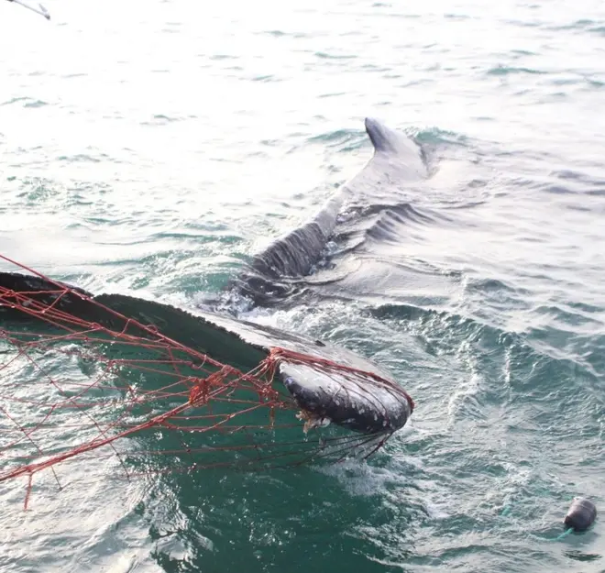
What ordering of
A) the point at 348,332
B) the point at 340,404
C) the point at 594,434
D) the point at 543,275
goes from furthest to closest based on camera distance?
the point at 543,275 → the point at 348,332 → the point at 594,434 → the point at 340,404

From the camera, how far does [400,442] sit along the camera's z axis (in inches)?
191

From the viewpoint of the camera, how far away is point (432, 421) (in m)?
5.15

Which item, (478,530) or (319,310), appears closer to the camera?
(478,530)

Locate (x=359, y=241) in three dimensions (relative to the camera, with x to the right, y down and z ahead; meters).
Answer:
(0.51, -0.40, 7.74)

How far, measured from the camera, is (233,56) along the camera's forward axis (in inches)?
655

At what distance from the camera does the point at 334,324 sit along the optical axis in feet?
20.6

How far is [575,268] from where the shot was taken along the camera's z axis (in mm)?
7730

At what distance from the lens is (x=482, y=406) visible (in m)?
5.35

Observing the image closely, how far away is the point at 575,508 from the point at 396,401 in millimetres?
1079

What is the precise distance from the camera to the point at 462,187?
9.73m

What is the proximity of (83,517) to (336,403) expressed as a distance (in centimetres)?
143

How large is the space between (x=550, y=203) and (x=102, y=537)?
22.1 ft

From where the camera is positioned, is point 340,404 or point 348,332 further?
point 348,332

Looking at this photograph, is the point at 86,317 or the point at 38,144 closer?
the point at 86,317

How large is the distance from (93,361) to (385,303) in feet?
7.60

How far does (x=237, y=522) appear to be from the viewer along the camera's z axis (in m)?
4.15

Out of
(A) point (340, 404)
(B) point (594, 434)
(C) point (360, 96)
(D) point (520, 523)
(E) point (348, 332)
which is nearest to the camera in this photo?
(A) point (340, 404)

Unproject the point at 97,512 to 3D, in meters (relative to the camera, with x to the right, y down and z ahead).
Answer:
(-0.98, 1.08, 4.14)

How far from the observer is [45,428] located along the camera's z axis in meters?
4.81

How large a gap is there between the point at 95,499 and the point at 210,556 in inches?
27.9

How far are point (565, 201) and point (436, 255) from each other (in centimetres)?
234

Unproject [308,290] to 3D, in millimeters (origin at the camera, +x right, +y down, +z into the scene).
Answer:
(46, 28, 6727)
